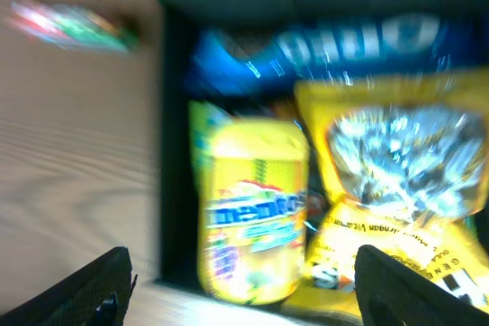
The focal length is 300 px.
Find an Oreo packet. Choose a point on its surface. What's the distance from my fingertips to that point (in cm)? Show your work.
Where the fingertips would meet: pixel (238, 269), depth ≈ 9.5 cm
Oreo packet: pixel (248, 62), depth ≈ 18.9 cm
Forward = object depth − fingertip depth = 18.9 − 9.5 = 9.4 cm
Right of the fingertips ≈ 0.6 cm
Down from the fingertips ≈ -9.8 cm
Straight-line distance = √(forward² + right² + down²) = √(9.4² + 0.6² + (-9.8)²) = 13.6 cm
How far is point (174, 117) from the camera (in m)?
0.191
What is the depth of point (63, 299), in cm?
6.2
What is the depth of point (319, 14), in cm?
17.6
